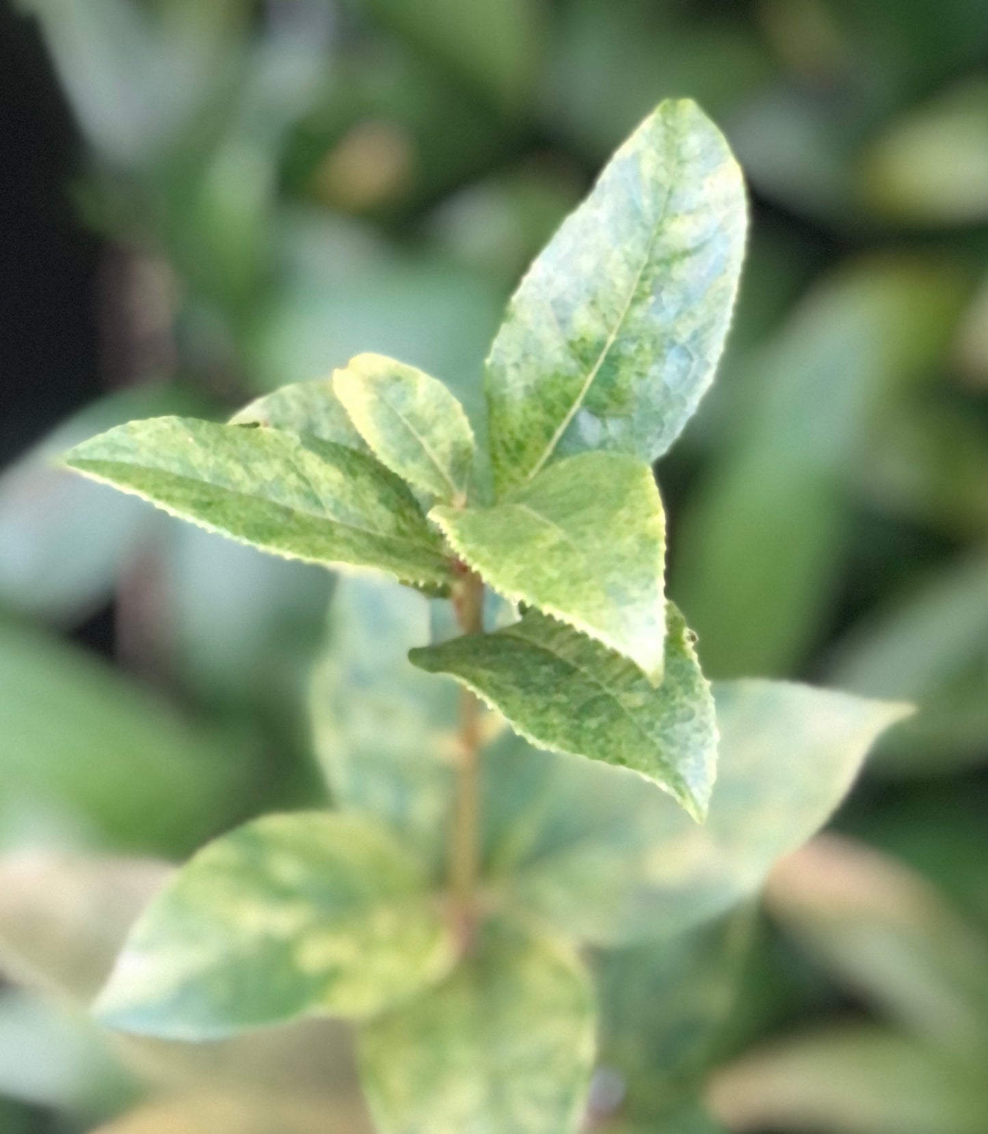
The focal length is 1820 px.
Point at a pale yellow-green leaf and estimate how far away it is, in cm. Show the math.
Position in the image: (622, 305)
Opposite edges: (503, 489), (714, 128)
Size in pixels = √((714 − 503)² + (489 − 128)²) = 418 px
Real size ≈ 4.8 cm
Depth = focal length × real size ÷ size in pixels = 1820 × 4.8 ÷ 418 = 20.9 cm
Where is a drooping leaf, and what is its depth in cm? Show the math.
Position in the image: (653, 845)
Opposite edges: (491, 882), (905, 713)
Size in pixels = √((905 − 491)² + (882 − 713)²) = 447 px
Real size ≈ 6.5 cm
Depth = focal length × real size ÷ size in pixels = 1820 × 6.5 ÷ 447 = 26.5 cm
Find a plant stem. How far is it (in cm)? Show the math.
Position in the image: (465, 775)
Opposite edges: (462, 951), (469, 570)
Size in pixels = √((469 − 462)² + (951 − 570)²) = 381 px
Real size ≈ 5.4 cm
Depth = focal length × real size ÷ size in pixels = 1820 × 5.4 ÷ 381 = 25.8 cm
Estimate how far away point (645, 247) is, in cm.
20.9
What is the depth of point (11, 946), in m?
0.283
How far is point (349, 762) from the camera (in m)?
0.280
